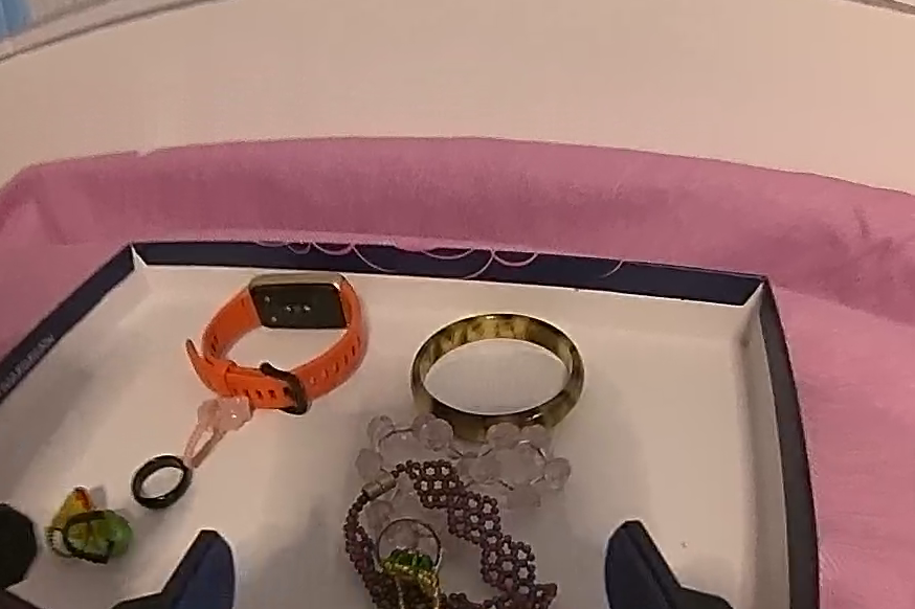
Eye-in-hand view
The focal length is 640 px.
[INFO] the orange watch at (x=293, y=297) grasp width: 0.067 m.
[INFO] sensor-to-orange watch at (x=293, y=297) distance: 0.263 m.
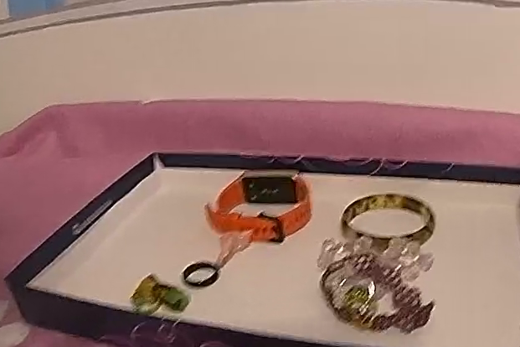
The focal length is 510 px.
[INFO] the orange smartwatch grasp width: 0.074 m.
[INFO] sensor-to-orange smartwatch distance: 0.376 m.
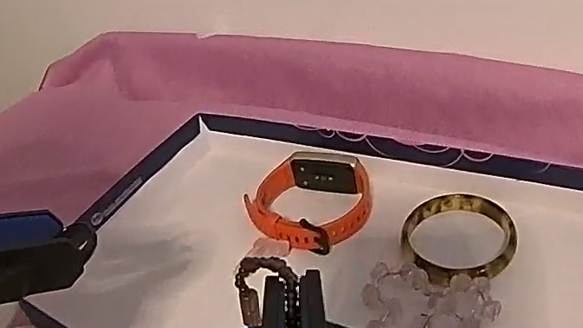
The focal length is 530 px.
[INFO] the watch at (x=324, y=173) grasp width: 0.070 m.
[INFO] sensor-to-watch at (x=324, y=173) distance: 0.319 m.
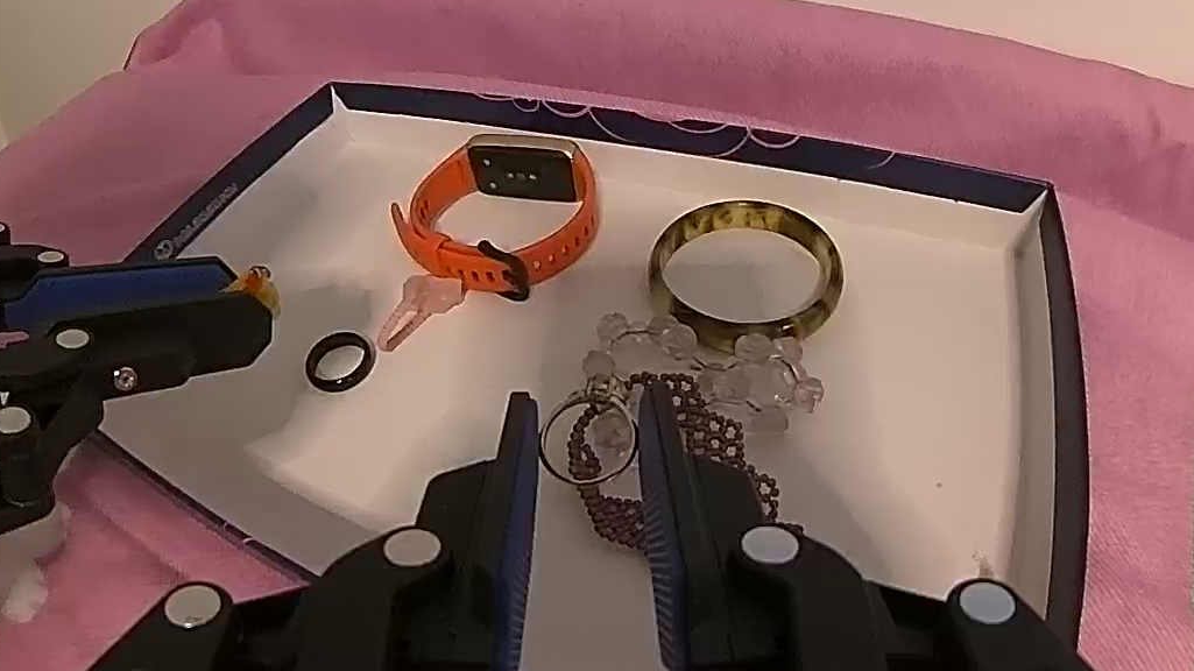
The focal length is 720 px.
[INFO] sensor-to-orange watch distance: 0.264 m.
